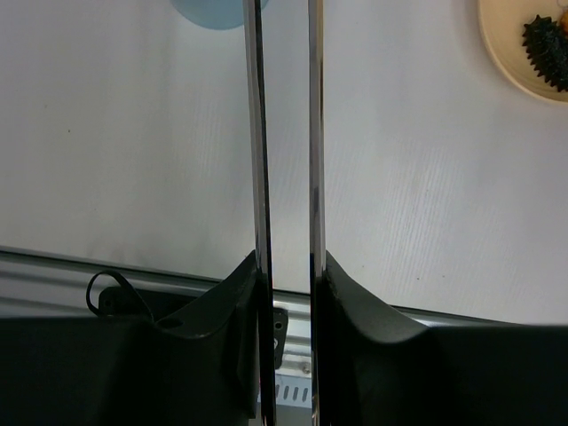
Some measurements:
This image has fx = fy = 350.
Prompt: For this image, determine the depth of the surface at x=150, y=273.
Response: In this image, the depth of the surface at x=150, y=273 is roughly 367 mm.

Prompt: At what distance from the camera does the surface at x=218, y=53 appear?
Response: The camera sees the surface at x=218, y=53 at a depth of 322 mm.

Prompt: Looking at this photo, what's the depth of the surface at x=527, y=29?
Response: The scene depth at the surface at x=527, y=29 is 312 mm.

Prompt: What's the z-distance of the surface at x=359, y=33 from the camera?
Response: The z-distance from the camera to the surface at x=359, y=33 is 321 mm.

